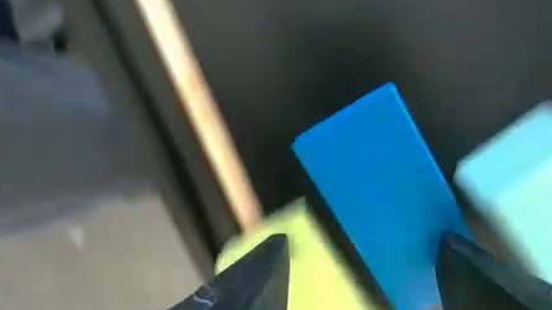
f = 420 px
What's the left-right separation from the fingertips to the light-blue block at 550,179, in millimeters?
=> Around 36 mm right.
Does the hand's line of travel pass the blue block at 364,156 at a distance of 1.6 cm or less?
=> No
